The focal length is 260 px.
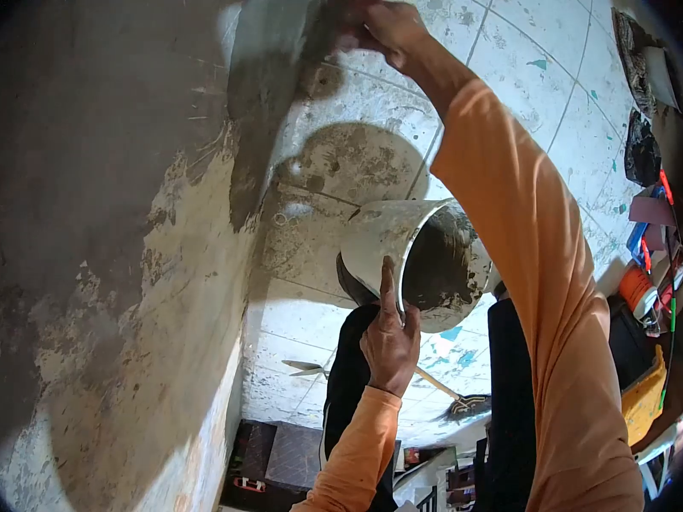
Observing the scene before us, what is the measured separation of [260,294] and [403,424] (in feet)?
4.655

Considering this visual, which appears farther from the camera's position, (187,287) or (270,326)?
(270,326)

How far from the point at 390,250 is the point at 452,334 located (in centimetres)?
66.1

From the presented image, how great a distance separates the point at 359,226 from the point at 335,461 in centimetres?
41.9

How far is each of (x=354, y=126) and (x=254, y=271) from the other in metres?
0.494

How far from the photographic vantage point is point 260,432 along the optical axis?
157.9 cm

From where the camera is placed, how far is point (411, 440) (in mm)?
1765

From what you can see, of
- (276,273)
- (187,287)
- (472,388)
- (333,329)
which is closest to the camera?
(187,287)

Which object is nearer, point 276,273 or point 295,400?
point 276,273

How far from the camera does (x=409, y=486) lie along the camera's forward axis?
1.543m

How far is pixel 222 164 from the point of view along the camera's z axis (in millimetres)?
269

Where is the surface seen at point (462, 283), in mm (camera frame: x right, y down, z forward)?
(253, 55, 508)

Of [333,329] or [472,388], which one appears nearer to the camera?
[333,329]

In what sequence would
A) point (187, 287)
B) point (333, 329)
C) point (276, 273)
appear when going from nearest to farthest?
point (187, 287), point (276, 273), point (333, 329)

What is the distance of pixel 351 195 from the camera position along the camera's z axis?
616 millimetres

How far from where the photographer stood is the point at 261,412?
5.187 feet

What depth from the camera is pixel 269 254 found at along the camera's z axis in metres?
0.723

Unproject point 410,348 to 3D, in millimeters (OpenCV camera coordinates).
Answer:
(96, 127, 341)

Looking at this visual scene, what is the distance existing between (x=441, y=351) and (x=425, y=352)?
71 millimetres

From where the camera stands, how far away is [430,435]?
1.651 metres

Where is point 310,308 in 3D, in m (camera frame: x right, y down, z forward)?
(-0.103, 0.174, 0.854)

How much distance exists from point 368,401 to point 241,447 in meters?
1.858

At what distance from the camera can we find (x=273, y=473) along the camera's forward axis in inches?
53.03
